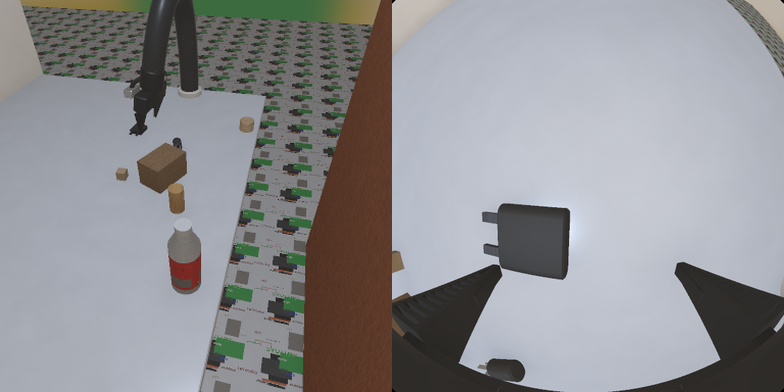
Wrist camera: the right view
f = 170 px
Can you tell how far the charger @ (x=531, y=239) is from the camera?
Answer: 8.7 cm
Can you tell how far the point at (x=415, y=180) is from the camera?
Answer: 11.2 cm
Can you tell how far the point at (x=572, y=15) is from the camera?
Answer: 10.1 cm
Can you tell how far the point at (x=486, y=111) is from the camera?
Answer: 10.5 cm
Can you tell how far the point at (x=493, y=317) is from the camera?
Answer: 10.6 cm
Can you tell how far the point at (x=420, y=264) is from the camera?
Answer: 11.3 cm
